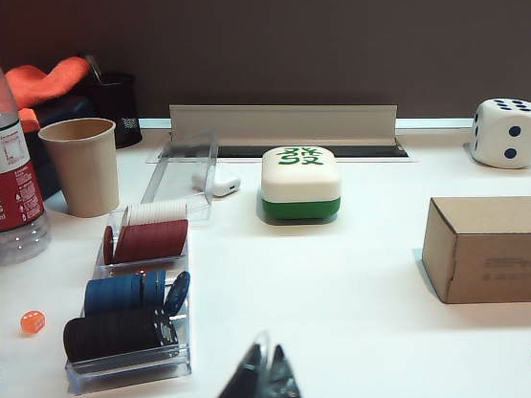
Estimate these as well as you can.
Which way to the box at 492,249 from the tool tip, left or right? right
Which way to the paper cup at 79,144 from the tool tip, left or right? left
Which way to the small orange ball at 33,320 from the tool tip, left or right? left
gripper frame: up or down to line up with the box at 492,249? down
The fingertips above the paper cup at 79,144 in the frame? no
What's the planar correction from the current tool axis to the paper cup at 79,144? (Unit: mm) 228 mm to the left; 98 mm down
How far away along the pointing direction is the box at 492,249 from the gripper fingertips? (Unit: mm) 211 mm
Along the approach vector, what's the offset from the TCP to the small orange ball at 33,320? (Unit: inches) 6.8 in
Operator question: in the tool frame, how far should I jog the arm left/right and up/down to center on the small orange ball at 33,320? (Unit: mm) 199 mm to the left; 167 mm down
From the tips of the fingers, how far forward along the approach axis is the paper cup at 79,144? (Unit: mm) 346 mm
